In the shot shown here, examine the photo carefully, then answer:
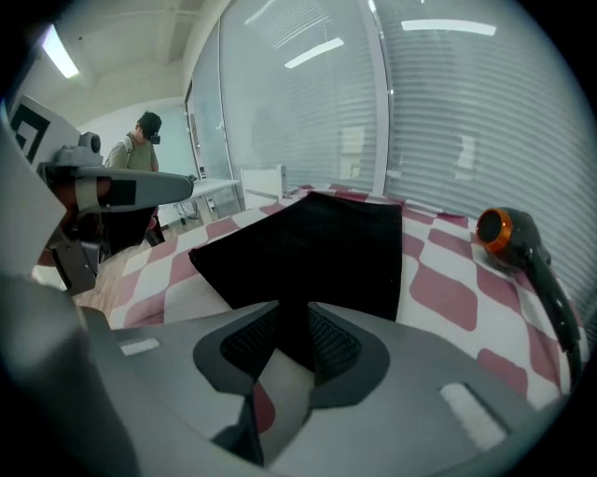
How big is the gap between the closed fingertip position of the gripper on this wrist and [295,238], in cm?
11.7

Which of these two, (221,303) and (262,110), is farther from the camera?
(262,110)

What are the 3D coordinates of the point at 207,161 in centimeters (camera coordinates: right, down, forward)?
(-112.9, -93.3, 146.5)

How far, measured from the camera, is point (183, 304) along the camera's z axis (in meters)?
0.12

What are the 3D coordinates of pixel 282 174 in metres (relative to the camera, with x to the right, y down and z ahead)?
(-0.056, -0.217, 0.472)

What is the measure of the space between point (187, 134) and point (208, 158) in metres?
1.53

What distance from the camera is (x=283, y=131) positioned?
535 mm

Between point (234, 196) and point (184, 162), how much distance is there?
2.16 meters

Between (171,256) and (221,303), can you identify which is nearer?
(221,303)

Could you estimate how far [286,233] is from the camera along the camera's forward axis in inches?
9.01

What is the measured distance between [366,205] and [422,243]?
0.15 m

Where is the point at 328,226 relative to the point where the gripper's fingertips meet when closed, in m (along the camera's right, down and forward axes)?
(0.059, -0.069, 0.127)

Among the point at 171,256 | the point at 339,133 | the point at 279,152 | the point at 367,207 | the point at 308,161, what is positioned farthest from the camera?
the point at 279,152

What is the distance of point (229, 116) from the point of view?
760mm

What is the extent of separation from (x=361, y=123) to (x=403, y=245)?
376mm

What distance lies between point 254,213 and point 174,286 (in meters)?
0.23

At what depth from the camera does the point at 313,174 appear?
534 mm

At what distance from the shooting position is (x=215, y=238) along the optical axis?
9.32 inches

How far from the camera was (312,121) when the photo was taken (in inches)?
16.89

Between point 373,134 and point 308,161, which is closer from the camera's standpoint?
point 373,134

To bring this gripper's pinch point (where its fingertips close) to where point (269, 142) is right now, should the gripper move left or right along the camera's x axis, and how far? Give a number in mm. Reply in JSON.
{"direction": "left", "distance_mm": 137}

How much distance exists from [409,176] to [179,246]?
0.56 meters

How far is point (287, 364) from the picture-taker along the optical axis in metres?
0.08

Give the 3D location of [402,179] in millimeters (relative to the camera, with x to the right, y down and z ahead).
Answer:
(289, -158, 323)

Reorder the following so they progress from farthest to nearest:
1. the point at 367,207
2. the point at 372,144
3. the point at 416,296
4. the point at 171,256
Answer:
the point at 372,144 > the point at 367,207 > the point at 171,256 > the point at 416,296

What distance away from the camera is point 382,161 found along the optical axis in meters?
0.32
